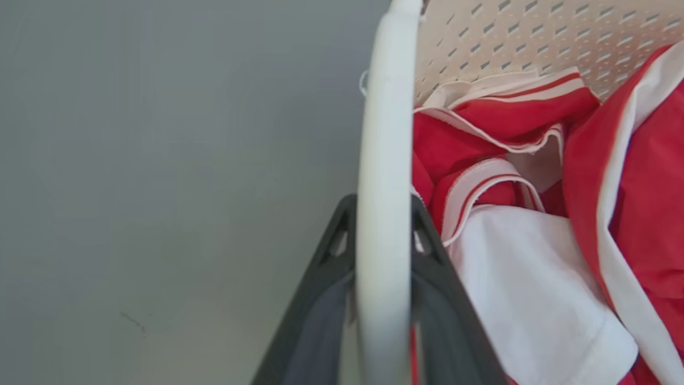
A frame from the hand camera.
Of point (573, 276) and point (266, 290), the one sitting further away is point (266, 290).
Point (138, 271) is at a depth of 235 millimetres.
The estimated depth of point (185, 367) from the camera is 231 millimetres.
The Euclidean distance from point (29, 252) to point (573, 276) measures 283 millimetres.
Point (80, 112) sits 242 millimetres from the camera.
Point (138, 271) and point (80, 112) sit about 103 millimetres from each other.
The z-distance from the camera to point (29, 252) is 231 millimetres.
The distance from the camera to point (123, 116) comes out to 244 millimetres.
